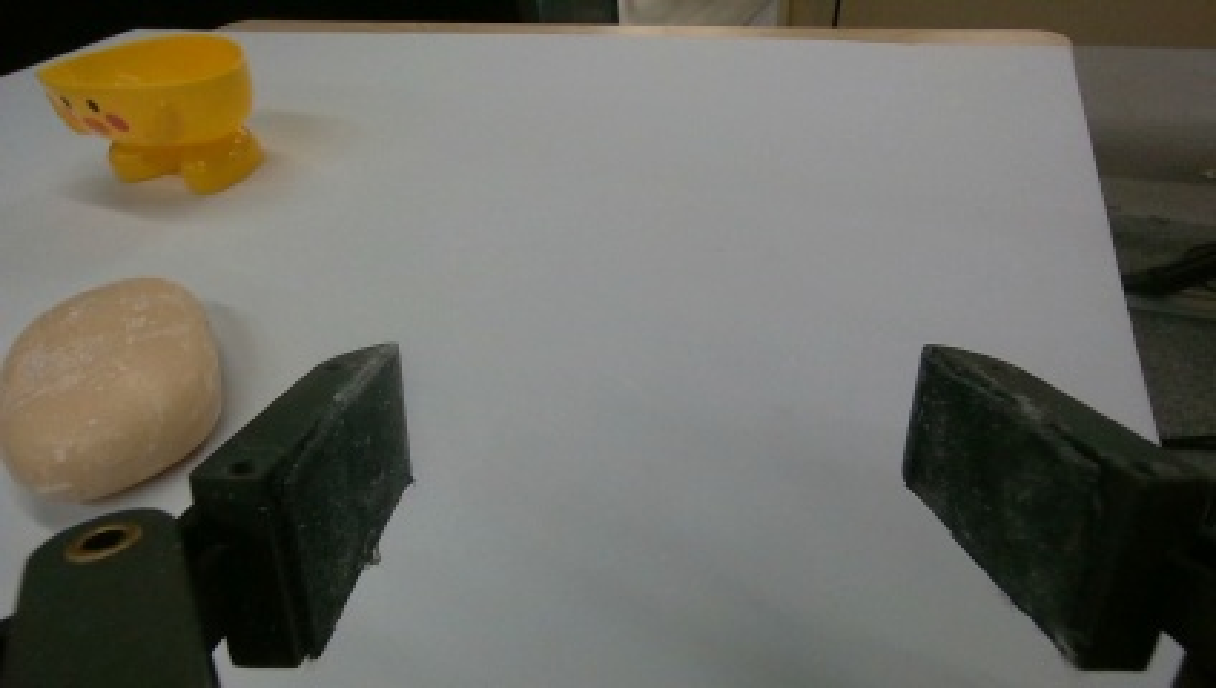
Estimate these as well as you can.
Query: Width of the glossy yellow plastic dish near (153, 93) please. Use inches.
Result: Somewhere near 3.1 in.
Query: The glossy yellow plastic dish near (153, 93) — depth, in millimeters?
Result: I'd estimate 274 mm.
